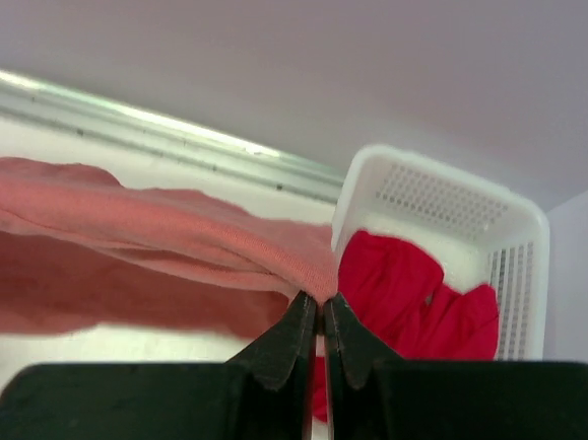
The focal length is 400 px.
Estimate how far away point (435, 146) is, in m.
0.479
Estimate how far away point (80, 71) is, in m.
0.491
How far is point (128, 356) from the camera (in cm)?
45.1
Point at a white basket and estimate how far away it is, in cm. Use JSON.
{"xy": [486, 233], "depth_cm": 55.9}
